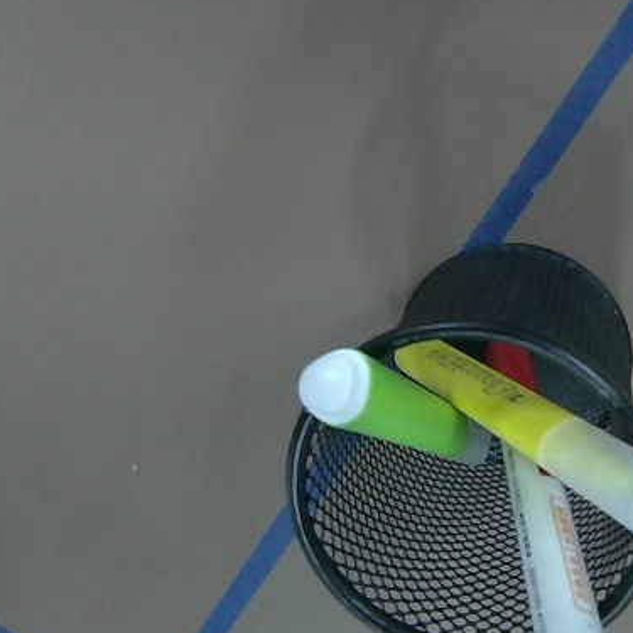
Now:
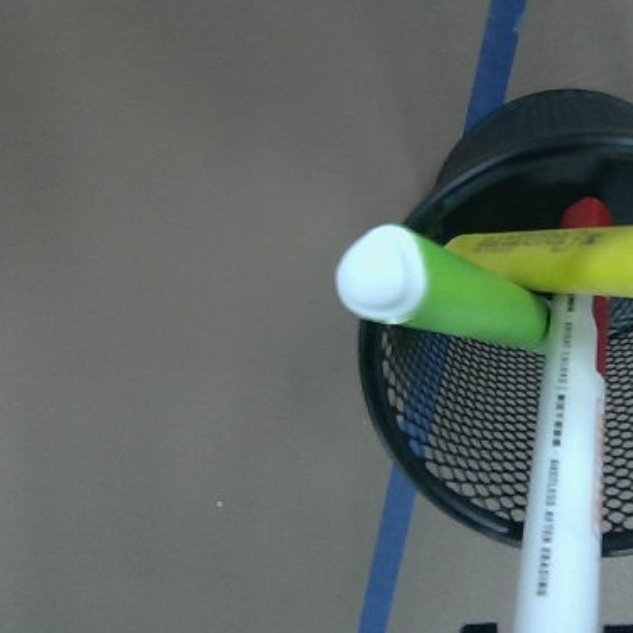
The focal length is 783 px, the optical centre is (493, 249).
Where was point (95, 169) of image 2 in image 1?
[151, 159]
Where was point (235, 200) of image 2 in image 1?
[254, 228]
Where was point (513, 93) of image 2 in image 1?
[512, 238]
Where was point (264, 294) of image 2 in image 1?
[245, 312]
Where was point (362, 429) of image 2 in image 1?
[279, 454]
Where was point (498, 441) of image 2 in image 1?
[381, 523]
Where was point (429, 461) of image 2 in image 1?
[317, 523]
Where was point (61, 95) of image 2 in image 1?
[150, 91]
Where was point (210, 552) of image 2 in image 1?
[108, 505]
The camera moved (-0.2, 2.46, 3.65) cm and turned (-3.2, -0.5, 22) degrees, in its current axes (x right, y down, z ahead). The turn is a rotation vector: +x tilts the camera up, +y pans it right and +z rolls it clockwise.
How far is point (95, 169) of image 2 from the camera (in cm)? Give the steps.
Same point in image 1: (151, 159)
Lens distortion: small
Corrected for the turn = (151, 159) rotated by (3.2, 0.5, -22) degrees = (141, 250)
Parallax in y = 250 - 169 = 81 px
Pixels from centre = 250 - 249 = 1 px
Depth = (focal length · move down - pixels from centre · move ahead) / parallax = (783 · 2.46 - 1 · 3.65) / 81 = (1926.18 - 3.65) / 81 = 1922.53 / 81 = 23.7 cm
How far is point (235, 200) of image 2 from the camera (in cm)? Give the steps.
Same point in image 1: (254, 228)
Lens distortion: small
Corrected for the turn = (254, 228) rotated by (3.2, 0.5, -22) degrees = (263, 275)
Parallax in y = 275 - 200 = 75 px
Pixels from centre = 275 - 249 = 26 px
Depth = (focal length · move down - pixels from centre · move ahead) / parallax = (783 · 2.46 - 26 · 3.65) / 75 = (1926.18 - 94.9) / 75 = 1831.28 / 75 = 24.4 cm
